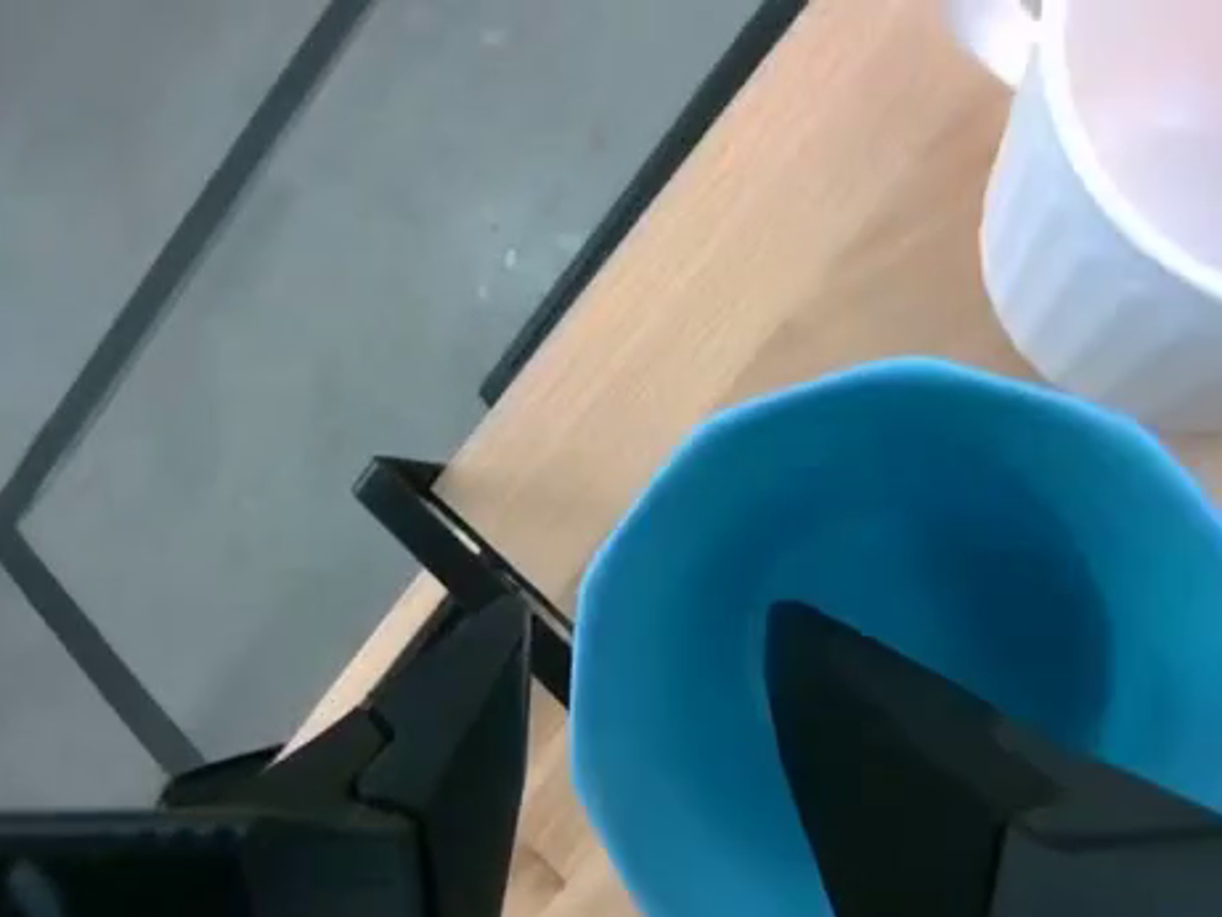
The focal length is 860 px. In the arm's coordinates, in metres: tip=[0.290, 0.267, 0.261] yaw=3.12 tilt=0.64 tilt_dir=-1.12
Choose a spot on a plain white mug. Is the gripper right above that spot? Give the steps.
Plain white mug: at (1196, 208)
Where the gripper would land: (754, 650)
Gap right in the picture ~ 0.102 m
Gap up in the picture ~ 0.095 m
Picture right, in the arm's axes = (cos(yaw), sin(yaw)) = (cos(3.12), sin(3.12)) = (-1.000, 0.022)
Picture up, in the arm's axes = (-sin(yaw), cos(yaw)) = (-0.022, -1.000)
Move = gap right * picture right + gap up * picture up = 0.102 * (-1.000, 0.022) + 0.095 * (-0.022, -1.000) = (-0.104, -0.093) m
Goal = tip + move = (0.290, 0.267) + (-0.104, -0.093) = (0.186, 0.174) m
Length of the move = sqrt((-0.104)**2 + (-0.093)**2) = 0.140 m
Lined up (within 0.02 m)? 0.140 >= 0.02, so no
